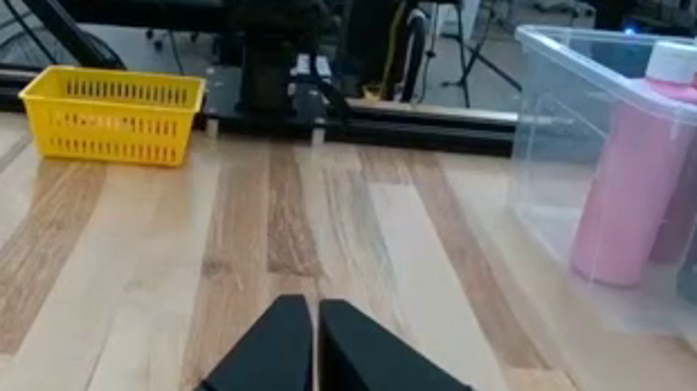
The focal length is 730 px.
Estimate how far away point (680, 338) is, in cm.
45.3
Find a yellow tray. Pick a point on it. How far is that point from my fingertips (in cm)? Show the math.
Where the fingertips would meet: at (317, 328), depth ≈ 10.9 cm
Yellow tray: at (106, 115), depth ≈ 62.2 cm
Forward = object depth - fingertip depth = 62.2 - 10.9 = 51.3 cm
Right of the fingertips ≈ -13.0 cm
Down from the fingertips ≈ -9.4 cm
Distance = √(forward² + right² + down²) = √(51.3² + (-13.0)² + (-9.4)²) = 53.7 cm
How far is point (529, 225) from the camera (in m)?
0.591
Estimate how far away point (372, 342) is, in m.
0.087
